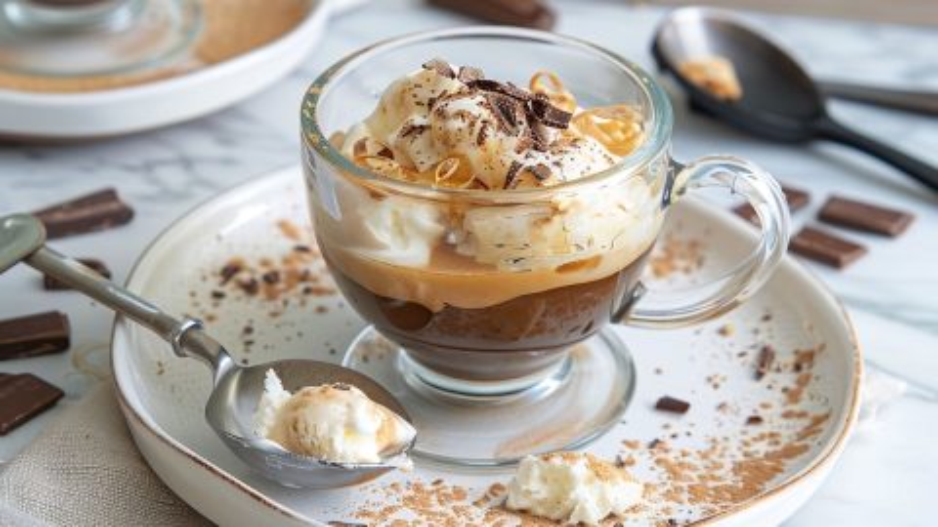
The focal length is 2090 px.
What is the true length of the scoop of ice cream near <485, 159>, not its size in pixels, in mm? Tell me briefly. About 72 millimetres, I think.
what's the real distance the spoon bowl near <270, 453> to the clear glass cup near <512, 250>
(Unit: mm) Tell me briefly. 69 millimetres
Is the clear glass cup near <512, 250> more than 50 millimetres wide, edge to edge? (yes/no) Yes.
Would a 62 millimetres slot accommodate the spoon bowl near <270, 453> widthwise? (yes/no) Yes.
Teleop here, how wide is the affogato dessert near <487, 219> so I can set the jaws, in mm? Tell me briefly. Maybe 77 millimetres.
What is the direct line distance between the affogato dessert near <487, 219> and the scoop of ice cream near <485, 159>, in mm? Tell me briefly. Just about 19 millimetres.
